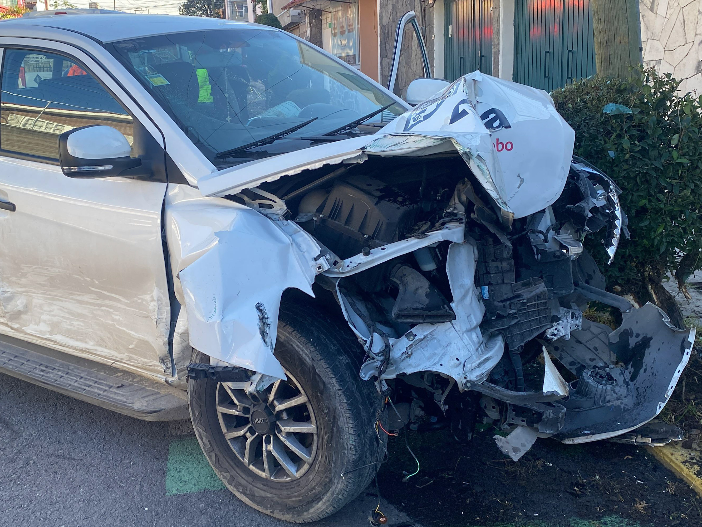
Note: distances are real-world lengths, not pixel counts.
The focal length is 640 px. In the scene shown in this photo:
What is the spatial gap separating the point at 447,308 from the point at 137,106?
66.3 inches

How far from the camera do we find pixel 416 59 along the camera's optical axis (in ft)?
29.0

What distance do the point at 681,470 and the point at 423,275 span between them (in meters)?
1.57

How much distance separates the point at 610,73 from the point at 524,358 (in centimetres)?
213

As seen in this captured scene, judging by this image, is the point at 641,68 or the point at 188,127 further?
the point at 641,68

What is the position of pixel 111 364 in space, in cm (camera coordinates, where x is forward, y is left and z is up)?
(323, 119, -50)

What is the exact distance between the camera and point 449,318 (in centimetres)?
258

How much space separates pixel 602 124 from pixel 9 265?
3.31 m

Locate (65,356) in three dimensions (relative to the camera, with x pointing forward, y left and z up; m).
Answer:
(3.49, 1.53, -0.50)

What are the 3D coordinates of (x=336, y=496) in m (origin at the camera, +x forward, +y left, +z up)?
(2.64, 0.06, -0.96)

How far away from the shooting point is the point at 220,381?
8.17ft

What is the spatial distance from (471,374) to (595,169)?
4.43 ft

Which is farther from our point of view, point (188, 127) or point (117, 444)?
point (117, 444)

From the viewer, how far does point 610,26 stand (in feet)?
13.6

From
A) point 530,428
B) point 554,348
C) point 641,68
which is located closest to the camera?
point 530,428

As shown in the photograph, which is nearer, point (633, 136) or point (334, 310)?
point (334, 310)

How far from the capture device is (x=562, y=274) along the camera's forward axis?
2.92 meters

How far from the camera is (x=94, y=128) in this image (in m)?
2.82

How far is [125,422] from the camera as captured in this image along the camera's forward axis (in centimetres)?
382

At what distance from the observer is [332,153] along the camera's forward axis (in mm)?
2562

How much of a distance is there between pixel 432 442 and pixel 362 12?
50.2ft

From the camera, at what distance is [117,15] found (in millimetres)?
3716

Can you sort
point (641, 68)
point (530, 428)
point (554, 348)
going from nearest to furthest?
point (530, 428)
point (554, 348)
point (641, 68)
